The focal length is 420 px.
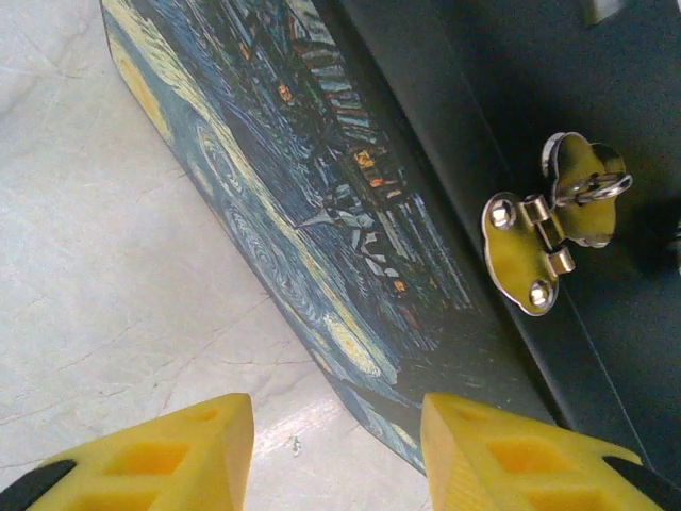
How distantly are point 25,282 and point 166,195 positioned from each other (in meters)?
0.07

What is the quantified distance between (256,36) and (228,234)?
0.15 metres

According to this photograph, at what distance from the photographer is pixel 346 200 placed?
94mm

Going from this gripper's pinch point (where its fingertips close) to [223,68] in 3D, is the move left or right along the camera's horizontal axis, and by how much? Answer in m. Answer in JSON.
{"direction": "left", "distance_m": 0.029}

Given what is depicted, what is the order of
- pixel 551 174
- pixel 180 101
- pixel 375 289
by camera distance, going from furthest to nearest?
pixel 180 101 > pixel 375 289 > pixel 551 174

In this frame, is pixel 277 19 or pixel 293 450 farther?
pixel 293 450

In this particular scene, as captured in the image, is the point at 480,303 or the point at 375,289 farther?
the point at 375,289

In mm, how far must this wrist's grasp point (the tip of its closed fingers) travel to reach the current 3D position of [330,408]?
169

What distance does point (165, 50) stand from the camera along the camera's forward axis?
13.3 centimetres

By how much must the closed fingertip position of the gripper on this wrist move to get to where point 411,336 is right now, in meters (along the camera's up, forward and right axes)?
(0.014, 0.016, 0.019)

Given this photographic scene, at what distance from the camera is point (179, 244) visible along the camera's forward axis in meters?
0.22

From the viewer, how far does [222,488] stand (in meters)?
0.07

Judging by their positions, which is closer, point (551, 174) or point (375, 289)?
point (551, 174)

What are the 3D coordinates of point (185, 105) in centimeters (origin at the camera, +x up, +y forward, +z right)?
(5.4, 15.0, -5.4)

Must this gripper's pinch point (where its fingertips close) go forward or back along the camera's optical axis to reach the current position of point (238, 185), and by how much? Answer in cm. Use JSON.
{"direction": "forward", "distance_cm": 6.3}

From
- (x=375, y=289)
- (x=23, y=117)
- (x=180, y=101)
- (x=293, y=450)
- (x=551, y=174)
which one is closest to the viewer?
(x=551, y=174)

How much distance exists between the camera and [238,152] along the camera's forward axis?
0.13 metres

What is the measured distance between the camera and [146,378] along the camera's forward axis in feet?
0.70

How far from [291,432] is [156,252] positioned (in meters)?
0.13

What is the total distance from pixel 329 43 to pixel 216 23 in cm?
4.2

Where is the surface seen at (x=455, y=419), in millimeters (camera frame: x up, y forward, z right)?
(-30, 75, 22)

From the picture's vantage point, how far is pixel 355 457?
0.26 meters

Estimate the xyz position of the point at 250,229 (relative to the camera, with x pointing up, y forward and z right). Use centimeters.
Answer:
(1.2, 17.9, -3.6)

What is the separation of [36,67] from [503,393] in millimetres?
234

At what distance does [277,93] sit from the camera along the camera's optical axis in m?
0.09

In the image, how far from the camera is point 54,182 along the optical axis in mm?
196

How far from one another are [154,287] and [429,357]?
6.23 inches
